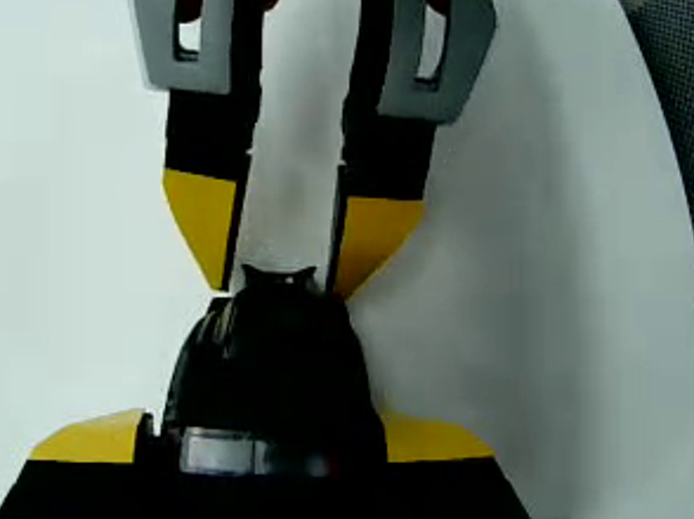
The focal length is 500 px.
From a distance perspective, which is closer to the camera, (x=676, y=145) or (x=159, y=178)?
(x=159, y=178)

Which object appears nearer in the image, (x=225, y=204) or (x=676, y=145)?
(x=225, y=204)

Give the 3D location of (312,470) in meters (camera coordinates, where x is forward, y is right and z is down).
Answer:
(0.087, -0.005, 0.039)

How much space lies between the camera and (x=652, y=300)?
198 millimetres

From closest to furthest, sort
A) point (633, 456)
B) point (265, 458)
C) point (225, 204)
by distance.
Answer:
point (265, 458)
point (225, 204)
point (633, 456)

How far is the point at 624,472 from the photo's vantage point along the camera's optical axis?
178 mm

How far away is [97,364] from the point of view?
0.542 feet

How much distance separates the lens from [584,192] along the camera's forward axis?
0.677 ft

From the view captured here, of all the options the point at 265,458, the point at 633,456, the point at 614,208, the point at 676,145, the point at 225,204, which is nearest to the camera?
the point at 265,458

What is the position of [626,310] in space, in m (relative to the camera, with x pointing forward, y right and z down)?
(0.196, 0.123, 0.027)

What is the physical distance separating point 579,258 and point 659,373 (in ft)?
0.224

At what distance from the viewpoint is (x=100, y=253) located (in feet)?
0.574

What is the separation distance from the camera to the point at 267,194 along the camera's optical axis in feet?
0.620

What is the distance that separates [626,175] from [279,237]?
165 mm

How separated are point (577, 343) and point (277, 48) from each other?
180mm

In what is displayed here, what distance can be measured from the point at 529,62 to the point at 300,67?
11.3 cm

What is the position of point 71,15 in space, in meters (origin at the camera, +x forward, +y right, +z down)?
(0.199, -0.136, -0.118)

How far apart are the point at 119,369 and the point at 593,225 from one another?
0.201m

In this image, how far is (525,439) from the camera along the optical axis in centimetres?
17.8

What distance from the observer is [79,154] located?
0.183 metres

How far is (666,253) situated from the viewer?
0.205 metres

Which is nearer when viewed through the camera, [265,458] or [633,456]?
[265,458]

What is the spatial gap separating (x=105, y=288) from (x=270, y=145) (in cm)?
8.6
